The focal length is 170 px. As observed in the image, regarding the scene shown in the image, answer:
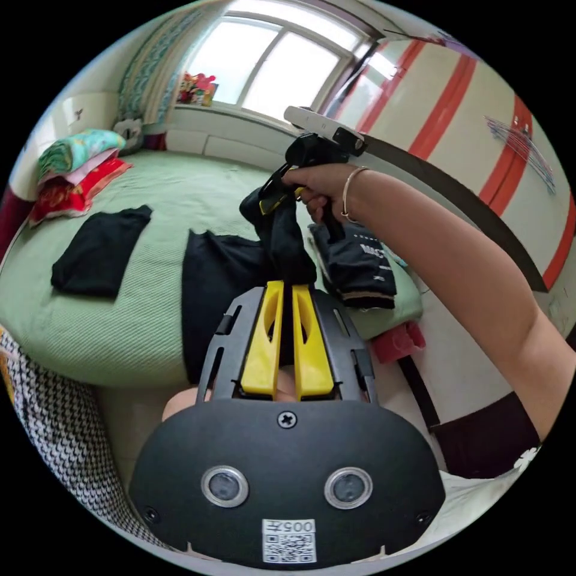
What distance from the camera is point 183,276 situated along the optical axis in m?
0.336

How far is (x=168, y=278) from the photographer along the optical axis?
12.66 inches

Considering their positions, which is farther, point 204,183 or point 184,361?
point 204,183

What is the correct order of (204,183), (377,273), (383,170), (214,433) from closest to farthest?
(214,433) < (377,273) < (204,183) < (383,170)

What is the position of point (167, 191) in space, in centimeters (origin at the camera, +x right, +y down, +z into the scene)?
(-50.9, -42.4, 50.8)

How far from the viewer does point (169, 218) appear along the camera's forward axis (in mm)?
414

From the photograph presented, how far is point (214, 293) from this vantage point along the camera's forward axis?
0.332 m

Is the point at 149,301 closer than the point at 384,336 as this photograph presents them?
Yes

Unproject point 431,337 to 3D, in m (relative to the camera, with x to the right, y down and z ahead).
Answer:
(1.032, 0.323, 0.947)

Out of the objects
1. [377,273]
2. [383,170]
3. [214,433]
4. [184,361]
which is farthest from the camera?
[383,170]

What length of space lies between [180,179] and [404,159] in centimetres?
157.0

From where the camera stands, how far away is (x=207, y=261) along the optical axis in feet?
1.222

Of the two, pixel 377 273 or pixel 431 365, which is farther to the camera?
pixel 431 365

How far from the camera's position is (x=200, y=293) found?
0.326 metres

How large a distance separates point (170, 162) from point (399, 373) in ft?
7.550

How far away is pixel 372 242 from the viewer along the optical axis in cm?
57.6

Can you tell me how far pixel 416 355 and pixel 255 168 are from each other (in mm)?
2052

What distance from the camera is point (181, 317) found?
292 millimetres

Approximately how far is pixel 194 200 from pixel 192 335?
0.535 metres

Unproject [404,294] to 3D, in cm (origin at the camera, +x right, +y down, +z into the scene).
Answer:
(59.7, 0.5, 76.2)

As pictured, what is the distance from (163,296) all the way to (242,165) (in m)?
1.353

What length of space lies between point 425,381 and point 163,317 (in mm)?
1640

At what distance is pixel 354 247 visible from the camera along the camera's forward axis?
0.514 m
